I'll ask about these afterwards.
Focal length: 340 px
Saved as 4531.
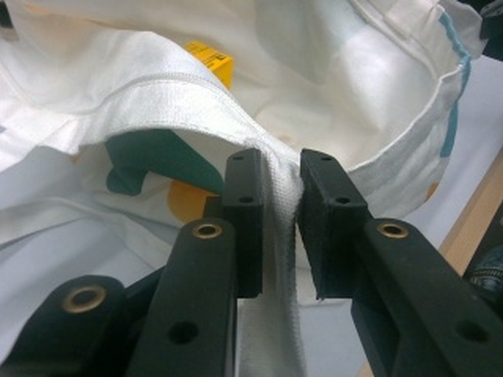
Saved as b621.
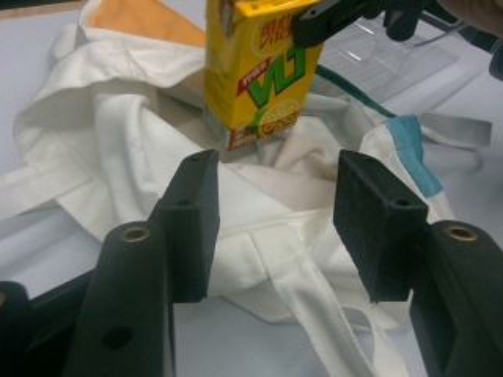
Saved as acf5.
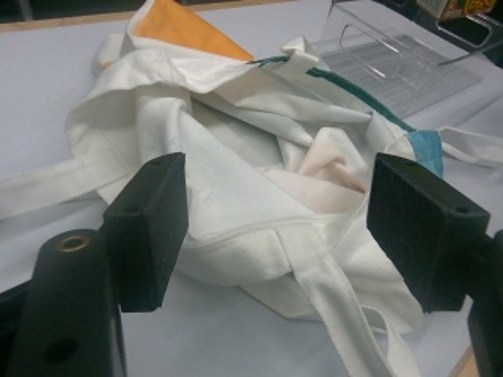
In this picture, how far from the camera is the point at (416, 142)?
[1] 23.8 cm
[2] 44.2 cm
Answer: 1
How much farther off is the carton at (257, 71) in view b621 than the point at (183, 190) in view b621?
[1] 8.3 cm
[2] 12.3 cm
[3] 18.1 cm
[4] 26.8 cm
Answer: 2
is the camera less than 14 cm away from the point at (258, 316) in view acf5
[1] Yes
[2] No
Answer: 2
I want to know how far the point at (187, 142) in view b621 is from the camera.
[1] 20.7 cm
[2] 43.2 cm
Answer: 1
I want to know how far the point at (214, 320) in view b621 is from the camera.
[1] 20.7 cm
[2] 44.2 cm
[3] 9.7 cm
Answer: 1
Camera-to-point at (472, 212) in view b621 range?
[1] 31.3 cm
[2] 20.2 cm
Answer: 1
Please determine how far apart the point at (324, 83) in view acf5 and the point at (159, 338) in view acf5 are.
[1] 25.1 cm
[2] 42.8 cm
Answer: 1
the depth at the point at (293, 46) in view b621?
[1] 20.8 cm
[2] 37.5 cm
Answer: 1
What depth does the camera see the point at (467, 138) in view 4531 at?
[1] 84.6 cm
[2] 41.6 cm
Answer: 2
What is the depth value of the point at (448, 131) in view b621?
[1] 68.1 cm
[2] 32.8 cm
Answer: 2
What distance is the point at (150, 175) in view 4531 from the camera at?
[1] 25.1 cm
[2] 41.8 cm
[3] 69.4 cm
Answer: 1
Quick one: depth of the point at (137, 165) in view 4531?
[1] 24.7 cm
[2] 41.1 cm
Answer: 1
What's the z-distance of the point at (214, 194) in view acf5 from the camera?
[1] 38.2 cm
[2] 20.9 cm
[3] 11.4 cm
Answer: 2
